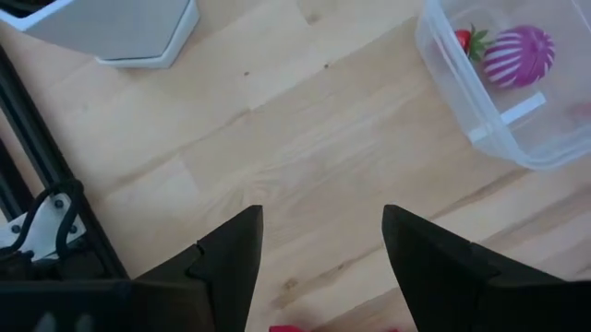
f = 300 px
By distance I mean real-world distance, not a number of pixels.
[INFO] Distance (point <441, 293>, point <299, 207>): 24.9 cm
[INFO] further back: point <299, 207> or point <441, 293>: point <299, 207>
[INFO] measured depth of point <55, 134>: 33.5 cm
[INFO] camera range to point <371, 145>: 31.1 cm
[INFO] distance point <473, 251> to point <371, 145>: 24.8 cm
